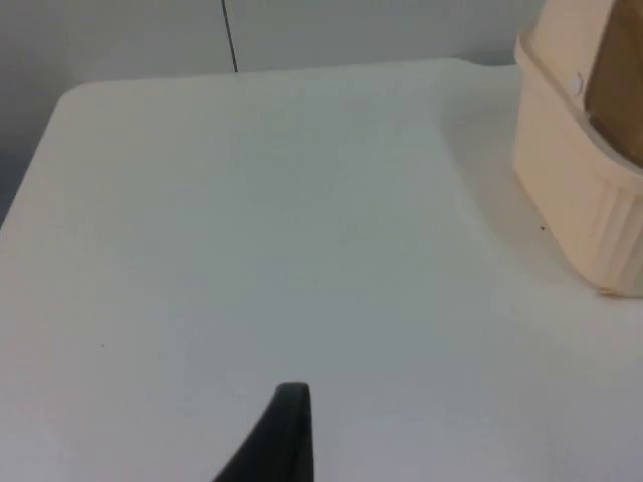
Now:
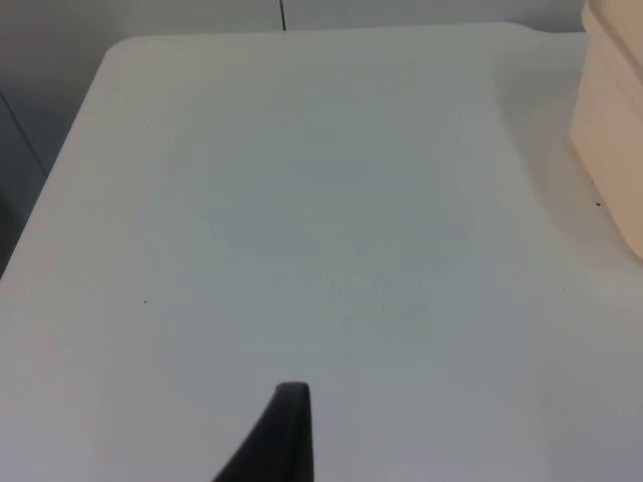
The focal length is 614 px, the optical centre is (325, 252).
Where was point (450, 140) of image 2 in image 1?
[401, 172]
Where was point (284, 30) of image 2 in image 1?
[237, 72]
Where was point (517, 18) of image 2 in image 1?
[459, 53]
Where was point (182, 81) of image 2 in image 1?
[138, 125]
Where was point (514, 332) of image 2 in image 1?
[469, 356]
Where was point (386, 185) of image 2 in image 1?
[341, 218]
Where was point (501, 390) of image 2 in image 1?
[459, 412]
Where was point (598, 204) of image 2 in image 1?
[542, 227]
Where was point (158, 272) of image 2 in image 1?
[119, 316]
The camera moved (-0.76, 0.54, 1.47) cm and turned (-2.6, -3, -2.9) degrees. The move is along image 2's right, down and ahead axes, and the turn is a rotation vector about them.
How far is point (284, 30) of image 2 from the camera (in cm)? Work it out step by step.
Match in image 1: (237, 72)
Lens distortion: small
Corrected for the turn = (237, 72) rotated by (2.6, 3, 2.9) degrees = (279, 39)
Disparity in y = 39 - 30 = 9 px, too small to triangulate
Estimated depth ≈ 76.1 cm
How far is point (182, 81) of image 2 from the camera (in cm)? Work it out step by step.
Match in image 1: (138, 125)
Lens distortion: small
Corrected for the turn = (138, 125) rotated by (2.6, 3, 2.9) degrees = (178, 89)
Disparity in y = 89 - 81 = 8 px, too small to triangulate
Estimated depth ≈ 69.5 cm
